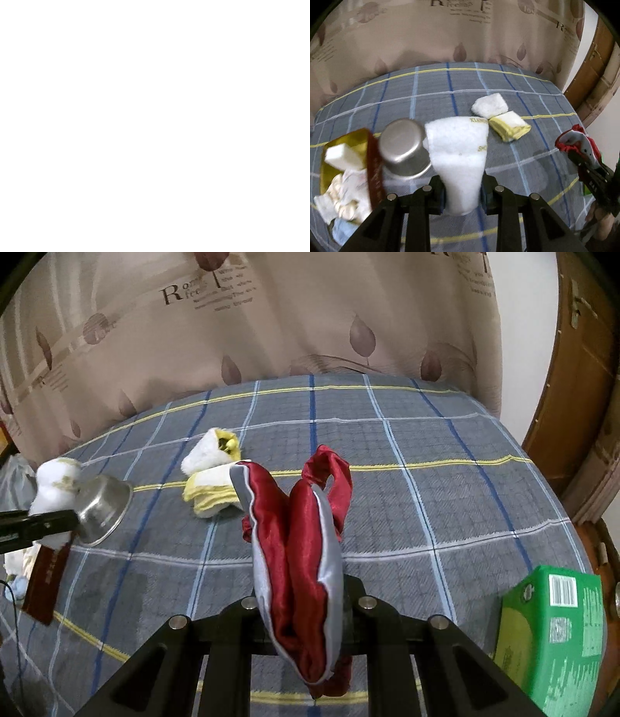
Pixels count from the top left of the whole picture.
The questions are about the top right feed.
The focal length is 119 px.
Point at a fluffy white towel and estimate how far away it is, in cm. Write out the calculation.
Pixel: (457, 147)
Endpoints: (432, 166), (485, 166)
Size in the image = 485 - 432 = 53 px
Real size: about 4.1 cm
Distance from the camera = focal length * real size / size in the image = 119 * 4.1 / 53 = 9.2 cm
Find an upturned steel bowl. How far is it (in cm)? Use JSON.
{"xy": [403, 147], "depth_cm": 17.3}
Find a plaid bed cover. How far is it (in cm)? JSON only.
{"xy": [523, 87], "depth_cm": 36.6}
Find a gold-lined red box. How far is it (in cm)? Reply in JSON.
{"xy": [374, 169], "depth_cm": 15.7}
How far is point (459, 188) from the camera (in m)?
0.081
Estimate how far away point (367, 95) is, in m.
0.282
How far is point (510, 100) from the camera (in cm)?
31.5
